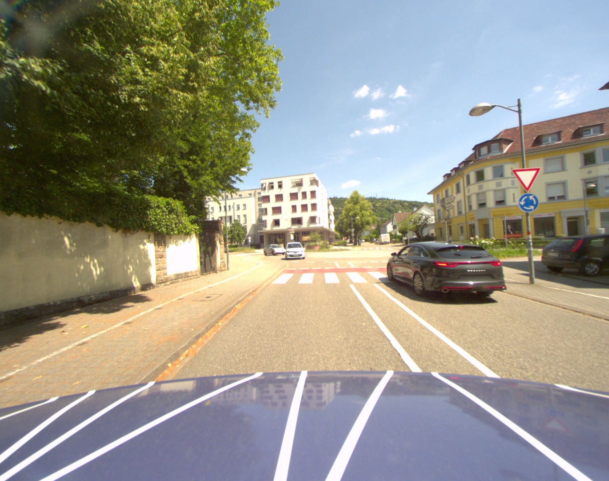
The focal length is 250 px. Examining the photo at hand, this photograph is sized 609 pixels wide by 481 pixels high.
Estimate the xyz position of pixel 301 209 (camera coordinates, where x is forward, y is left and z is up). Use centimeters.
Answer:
(5809, 67, 702)

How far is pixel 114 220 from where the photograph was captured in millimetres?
6853

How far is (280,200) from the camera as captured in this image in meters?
59.3

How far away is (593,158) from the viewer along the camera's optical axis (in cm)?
3210

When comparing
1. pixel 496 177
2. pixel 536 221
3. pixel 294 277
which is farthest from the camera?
pixel 496 177

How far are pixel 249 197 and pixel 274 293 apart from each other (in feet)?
206

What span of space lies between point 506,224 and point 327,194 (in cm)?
4559

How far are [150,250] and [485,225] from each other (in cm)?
3881

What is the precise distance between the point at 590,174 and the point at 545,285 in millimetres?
32079

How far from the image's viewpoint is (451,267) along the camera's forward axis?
216 inches

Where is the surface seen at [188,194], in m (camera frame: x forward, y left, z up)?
(13.00, 5.91, 2.34)

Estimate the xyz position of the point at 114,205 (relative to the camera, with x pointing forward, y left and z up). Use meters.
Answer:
(6.91, 5.17, 0.93)

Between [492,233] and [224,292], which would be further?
[492,233]

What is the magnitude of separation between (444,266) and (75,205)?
864 cm

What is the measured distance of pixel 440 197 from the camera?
48.8 m

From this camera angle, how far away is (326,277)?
11.8 metres

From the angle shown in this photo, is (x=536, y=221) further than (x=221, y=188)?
Yes

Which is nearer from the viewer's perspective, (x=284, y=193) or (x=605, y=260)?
(x=605, y=260)

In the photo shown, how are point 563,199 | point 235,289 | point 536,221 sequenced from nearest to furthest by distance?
point 235,289 → point 563,199 → point 536,221

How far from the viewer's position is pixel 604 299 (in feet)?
20.9

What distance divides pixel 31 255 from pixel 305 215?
53.4 m

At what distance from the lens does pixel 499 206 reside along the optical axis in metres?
31.9

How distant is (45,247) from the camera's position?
530 centimetres
